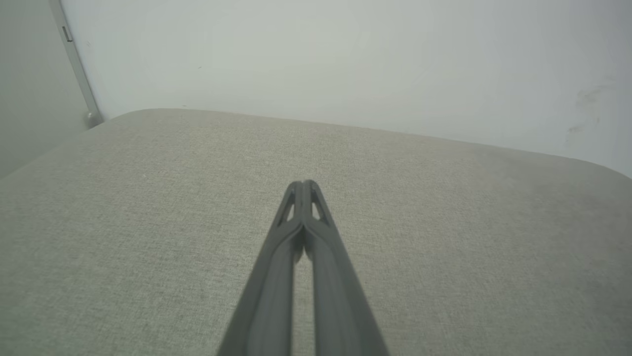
Out of pixel x=383, y=324 and the grey vertical strip seen at x=74, y=64, which is closer in?
Answer:
pixel x=383, y=324
Please tell me the depth of pixel x=430, y=181 as seen from the camera.
Answer:
337 mm
Looking at this photo, what's the depth of pixel x=406, y=217?
Answer:
273 mm
